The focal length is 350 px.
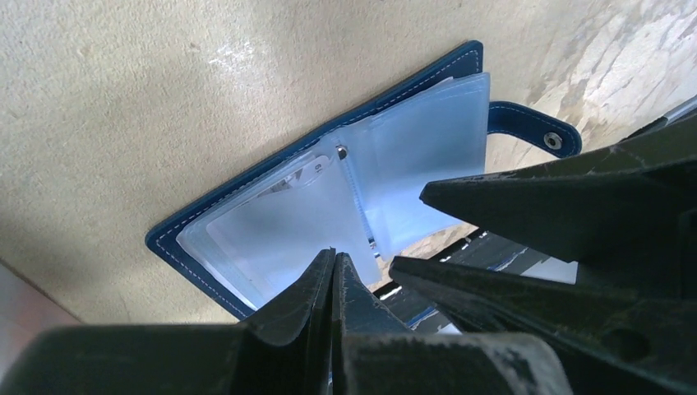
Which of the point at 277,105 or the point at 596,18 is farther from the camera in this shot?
the point at 596,18

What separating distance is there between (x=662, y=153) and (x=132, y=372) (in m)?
0.143

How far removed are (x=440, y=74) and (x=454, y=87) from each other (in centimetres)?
1.0

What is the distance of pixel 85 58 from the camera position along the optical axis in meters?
0.091

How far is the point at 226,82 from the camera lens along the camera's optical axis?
0.370 ft

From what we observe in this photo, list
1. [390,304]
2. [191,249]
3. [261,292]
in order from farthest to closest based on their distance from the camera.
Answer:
[390,304]
[261,292]
[191,249]

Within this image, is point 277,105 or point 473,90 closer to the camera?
point 277,105

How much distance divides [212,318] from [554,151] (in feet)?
0.628

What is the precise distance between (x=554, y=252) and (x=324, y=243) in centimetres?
10.5

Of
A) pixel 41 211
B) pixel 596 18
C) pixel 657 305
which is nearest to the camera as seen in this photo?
pixel 657 305

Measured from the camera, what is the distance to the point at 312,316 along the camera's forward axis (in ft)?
0.265

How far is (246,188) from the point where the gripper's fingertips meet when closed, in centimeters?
4.6

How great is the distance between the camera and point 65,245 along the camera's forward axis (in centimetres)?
11.6

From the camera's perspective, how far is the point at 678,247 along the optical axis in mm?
114

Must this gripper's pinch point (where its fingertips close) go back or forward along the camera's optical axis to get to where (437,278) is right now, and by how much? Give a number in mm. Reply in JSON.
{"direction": "back", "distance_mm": 23}

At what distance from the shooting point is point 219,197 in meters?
0.133

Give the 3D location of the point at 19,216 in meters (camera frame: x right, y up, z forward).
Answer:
(-0.099, -0.005, 0.104)

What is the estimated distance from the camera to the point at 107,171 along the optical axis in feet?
0.359

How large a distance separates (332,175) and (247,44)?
6.1 centimetres

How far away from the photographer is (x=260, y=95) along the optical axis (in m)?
0.121

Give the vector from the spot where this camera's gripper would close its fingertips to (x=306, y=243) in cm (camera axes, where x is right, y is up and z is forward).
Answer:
(-1.4, 0.4, 1.6)

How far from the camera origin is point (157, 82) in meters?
0.102

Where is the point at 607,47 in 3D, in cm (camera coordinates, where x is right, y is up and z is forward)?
(16.0, 9.6, 22.0)

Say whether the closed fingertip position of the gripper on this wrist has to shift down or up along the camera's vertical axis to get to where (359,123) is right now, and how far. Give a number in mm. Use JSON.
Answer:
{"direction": "up", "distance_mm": 55}

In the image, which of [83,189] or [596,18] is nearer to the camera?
[83,189]

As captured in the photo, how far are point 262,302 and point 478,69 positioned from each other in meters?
0.153

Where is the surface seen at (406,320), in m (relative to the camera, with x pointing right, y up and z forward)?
(0.043, -0.099, 0.292)
